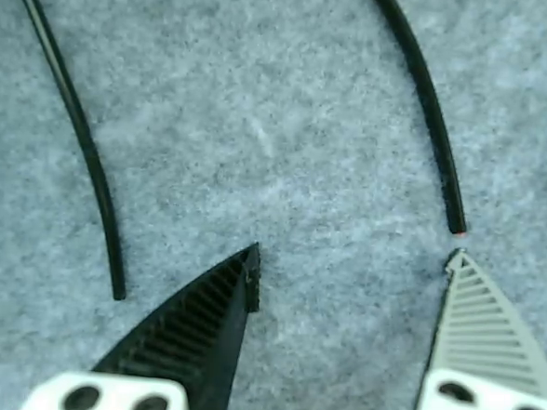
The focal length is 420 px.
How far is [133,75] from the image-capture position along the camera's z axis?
0.366 ft

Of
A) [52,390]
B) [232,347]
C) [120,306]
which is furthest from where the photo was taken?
[120,306]

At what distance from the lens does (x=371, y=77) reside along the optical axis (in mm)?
112

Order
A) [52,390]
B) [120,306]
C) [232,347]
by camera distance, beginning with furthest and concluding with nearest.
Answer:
[120,306] > [232,347] > [52,390]

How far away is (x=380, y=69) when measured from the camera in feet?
0.365

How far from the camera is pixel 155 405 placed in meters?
0.074

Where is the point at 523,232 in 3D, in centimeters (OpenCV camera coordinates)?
(7.2, 0.8, 12.0)

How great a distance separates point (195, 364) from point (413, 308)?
0.225ft

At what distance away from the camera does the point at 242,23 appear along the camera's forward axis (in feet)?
0.358

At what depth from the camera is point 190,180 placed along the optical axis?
11.7cm

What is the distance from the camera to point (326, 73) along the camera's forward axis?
111 mm

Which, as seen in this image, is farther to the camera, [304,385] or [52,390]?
[304,385]

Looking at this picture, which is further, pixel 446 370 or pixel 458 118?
pixel 458 118

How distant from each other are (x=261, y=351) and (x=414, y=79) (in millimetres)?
89

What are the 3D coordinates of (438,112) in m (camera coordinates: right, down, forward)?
(0.044, -0.025, 0.110)

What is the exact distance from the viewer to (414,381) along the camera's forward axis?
0.128 metres

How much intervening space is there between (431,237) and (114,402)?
9.0cm

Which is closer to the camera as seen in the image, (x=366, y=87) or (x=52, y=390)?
(x=52, y=390)

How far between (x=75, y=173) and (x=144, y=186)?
19 mm

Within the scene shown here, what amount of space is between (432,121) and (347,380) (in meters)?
0.080

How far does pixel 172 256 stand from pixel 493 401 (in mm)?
85

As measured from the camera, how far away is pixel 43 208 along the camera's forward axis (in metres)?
0.118

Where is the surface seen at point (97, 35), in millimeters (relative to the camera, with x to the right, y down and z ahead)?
(-46, -44, 110)
